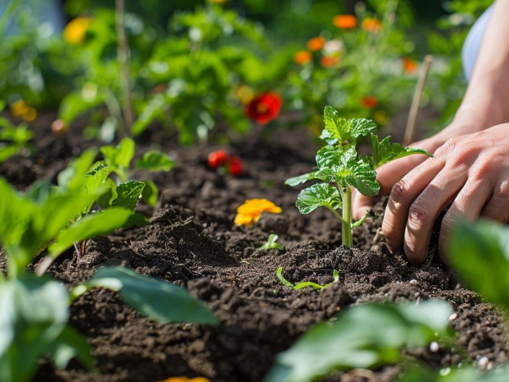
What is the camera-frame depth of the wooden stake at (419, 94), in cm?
114.2
